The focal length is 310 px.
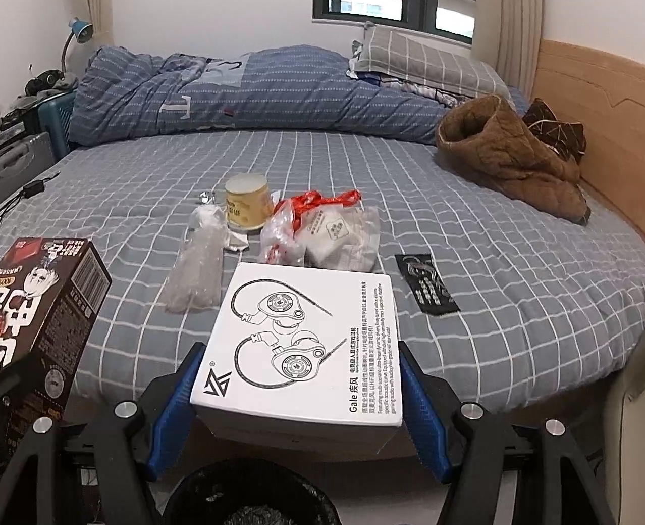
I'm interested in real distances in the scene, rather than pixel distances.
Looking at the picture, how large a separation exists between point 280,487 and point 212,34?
5.214ft

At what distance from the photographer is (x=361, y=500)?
56.0 centimetres

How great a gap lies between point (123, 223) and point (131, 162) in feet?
1.361

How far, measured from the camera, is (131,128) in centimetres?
91.3

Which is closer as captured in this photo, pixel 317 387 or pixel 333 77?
pixel 317 387

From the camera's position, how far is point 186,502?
0.356 metres

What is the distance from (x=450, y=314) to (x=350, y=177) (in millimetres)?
438

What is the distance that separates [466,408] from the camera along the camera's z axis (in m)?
0.073

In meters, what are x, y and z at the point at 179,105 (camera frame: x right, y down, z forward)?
(-0.489, -0.556, 0.908)

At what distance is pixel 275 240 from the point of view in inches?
14.87

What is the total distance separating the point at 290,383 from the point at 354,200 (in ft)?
1.338

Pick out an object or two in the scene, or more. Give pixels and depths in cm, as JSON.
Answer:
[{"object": "folded blue duvet", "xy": [245, 93], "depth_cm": 90.2}, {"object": "yellow cup", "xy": [247, 201], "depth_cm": 43.9}, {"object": "brown jacket", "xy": [512, 158], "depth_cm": 65.3}, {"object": "black wrapper", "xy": [426, 285], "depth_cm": 40.3}, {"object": "bed", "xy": [522, 295], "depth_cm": 38.2}, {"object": "white earphone box", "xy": [305, 340], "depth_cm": 10.7}]

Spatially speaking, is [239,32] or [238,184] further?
[239,32]

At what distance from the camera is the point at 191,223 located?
459 millimetres

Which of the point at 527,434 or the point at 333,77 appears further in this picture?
the point at 333,77

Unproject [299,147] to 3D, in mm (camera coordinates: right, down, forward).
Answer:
(-66, -338, 872)

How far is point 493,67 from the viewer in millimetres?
1116

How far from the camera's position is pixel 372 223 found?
0.415 m
